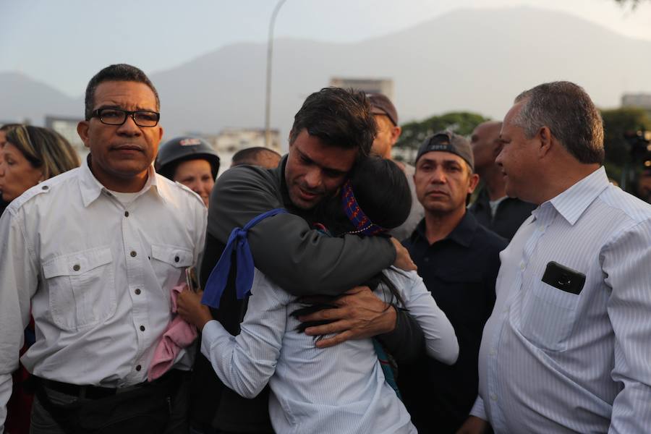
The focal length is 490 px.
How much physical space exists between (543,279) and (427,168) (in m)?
1.32

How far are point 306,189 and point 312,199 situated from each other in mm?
62

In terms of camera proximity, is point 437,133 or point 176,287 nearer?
point 176,287

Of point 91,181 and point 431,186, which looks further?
point 431,186

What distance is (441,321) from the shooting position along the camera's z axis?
1.97m

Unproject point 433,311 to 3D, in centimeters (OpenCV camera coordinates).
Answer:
(44, 38, 197)

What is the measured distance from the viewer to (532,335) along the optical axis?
1.96 meters

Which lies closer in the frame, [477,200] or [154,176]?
[154,176]

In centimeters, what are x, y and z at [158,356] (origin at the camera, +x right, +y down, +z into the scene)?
(-73, 61, 213)

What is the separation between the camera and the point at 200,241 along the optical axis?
2.47 m

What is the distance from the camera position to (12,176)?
3.15 metres

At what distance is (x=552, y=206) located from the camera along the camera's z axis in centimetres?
211

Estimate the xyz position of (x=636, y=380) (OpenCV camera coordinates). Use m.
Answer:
(1.04, 0.55, 1.64)

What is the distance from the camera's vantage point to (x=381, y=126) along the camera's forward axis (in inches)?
148

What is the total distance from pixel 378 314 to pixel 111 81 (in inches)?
59.1

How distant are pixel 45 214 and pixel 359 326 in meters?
1.38

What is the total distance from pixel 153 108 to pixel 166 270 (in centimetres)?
74

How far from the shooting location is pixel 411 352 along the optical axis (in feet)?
6.24

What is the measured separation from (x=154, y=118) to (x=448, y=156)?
1.79 m

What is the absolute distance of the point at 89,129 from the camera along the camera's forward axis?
2121mm

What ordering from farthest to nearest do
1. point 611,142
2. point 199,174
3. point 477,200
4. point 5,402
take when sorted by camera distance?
point 611,142 > point 477,200 > point 199,174 > point 5,402

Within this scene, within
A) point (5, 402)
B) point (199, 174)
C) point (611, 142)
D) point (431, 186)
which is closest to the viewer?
point (5, 402)

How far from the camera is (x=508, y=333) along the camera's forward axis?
6.75 ft
